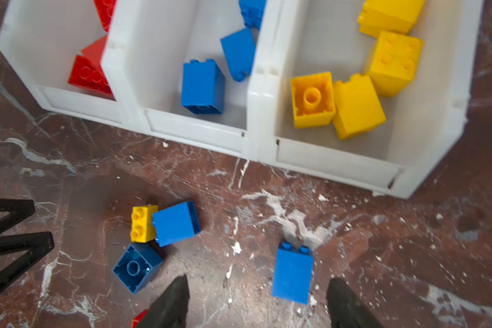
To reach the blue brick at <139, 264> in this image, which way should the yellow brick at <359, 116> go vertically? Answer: down
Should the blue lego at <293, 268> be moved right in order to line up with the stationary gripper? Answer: no
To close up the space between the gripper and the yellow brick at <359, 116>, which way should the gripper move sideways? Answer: right
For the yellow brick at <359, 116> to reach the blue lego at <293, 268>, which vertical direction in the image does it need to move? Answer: down
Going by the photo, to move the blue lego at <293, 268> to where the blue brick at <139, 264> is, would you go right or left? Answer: left
